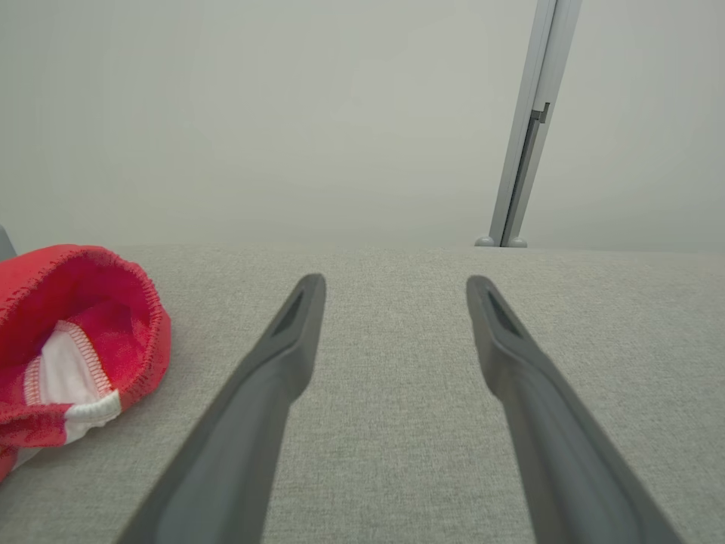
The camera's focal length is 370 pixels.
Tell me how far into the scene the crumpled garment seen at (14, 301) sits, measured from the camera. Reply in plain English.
Approximately 19.3 cm.
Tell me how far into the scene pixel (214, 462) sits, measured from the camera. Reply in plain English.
Approximately 6.4 cm.
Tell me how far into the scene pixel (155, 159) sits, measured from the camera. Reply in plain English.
Approximately 68.2 cm.
